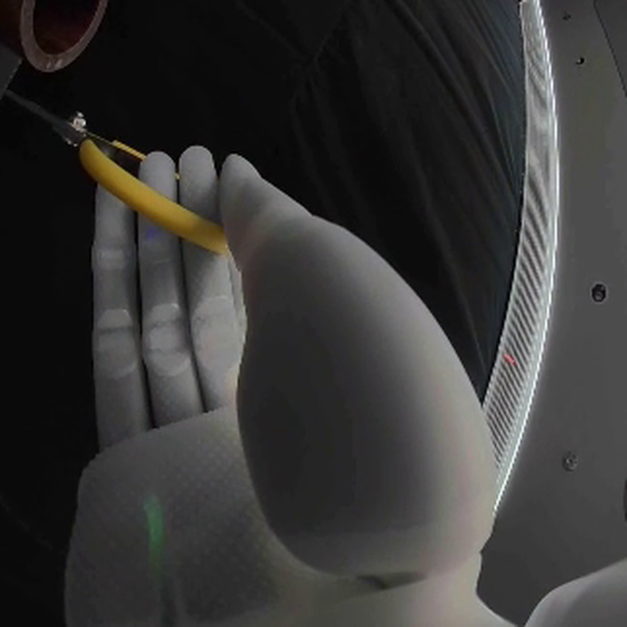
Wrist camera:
distance from the surface at (425, 69) to the surface at (520, 306) (metres): 1.02
distance from the surface at (507, 170) to the surface at (487, 141) (metres): 0.24
distance from the surface at (298, 141) to the surface at (345, 166) (metres): 0.15
range to the surface at (345, 166) (metres): 0.66
the surface at (298, 141) distance from viewpoint (metres): 0.58
